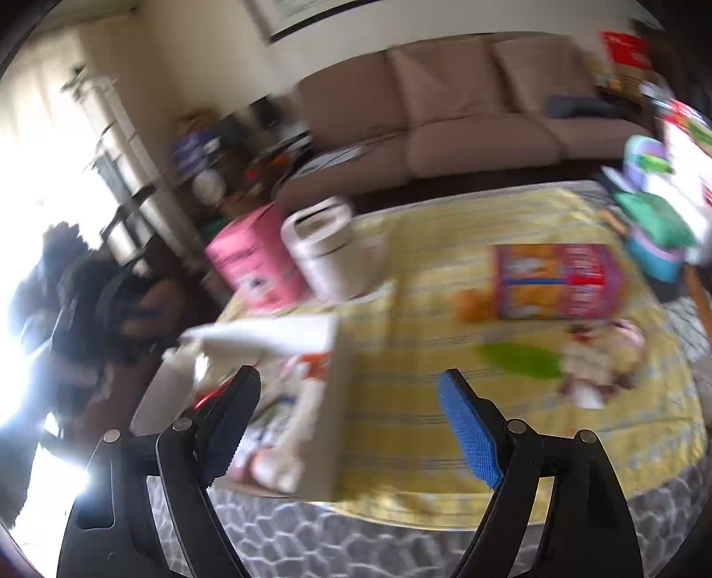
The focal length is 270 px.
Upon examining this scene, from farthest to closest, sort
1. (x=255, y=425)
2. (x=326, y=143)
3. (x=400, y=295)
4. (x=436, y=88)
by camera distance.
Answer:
1. (x=326, y=143)
2. (x=436, y=88)
3. (x=400, y=295)
4. (x=255, y=425)

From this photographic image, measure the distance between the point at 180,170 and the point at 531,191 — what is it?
1.99 metres

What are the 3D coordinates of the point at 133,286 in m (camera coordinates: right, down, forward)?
(-0.814, -0.031, 0.797)

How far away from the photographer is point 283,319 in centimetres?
32.6

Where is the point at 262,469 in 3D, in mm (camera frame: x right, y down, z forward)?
(-84, 167, 214)

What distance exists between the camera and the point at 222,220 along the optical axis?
161.2 cm

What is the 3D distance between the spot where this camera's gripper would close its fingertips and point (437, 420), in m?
0.16

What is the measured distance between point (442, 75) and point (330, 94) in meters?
0.64

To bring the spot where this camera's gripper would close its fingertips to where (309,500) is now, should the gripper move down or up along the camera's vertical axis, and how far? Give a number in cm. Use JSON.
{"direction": "down", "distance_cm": 13.5}

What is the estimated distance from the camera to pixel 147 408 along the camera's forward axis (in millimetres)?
308

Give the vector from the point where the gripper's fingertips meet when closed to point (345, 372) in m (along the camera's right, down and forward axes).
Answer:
(-0.005, 0.047, 0.160)

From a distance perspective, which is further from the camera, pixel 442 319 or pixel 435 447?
pixel 442 319

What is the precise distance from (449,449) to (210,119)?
2186 millimetres

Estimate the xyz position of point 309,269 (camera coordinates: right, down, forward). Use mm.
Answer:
(-57, -37, 383)

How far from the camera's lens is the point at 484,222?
42.9 cm

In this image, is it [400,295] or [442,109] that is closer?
[400,295]

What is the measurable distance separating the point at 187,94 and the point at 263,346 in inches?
86.62

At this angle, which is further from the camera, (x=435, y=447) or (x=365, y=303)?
(x=365, y=303)

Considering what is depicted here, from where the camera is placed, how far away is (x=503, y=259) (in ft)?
0.85

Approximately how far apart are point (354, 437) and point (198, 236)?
4.297 ft

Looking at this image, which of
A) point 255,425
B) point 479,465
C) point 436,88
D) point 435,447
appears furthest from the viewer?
point 436,88

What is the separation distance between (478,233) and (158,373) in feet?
1.88

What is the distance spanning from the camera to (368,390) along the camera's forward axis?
0.29 meters

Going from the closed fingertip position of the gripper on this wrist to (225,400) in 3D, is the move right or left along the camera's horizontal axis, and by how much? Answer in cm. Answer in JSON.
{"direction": "left", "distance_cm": 4.3}

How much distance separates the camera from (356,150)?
1.12 m

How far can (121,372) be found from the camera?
1.974ft

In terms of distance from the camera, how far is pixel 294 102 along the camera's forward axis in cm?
145.1
